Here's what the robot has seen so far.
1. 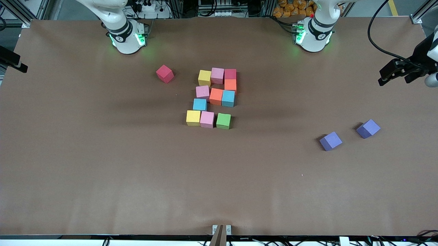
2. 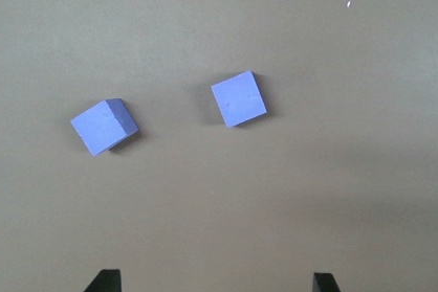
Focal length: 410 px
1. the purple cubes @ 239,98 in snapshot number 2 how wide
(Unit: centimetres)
Approx. 6 centimetres
